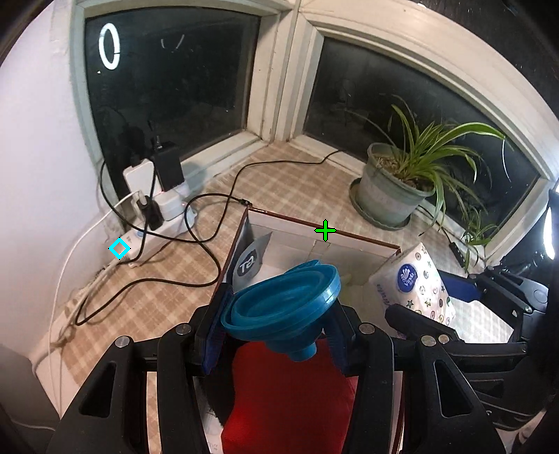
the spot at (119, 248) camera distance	266 millimetres
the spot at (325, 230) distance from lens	231 millimetres
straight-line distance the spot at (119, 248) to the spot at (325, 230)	296 millimetres
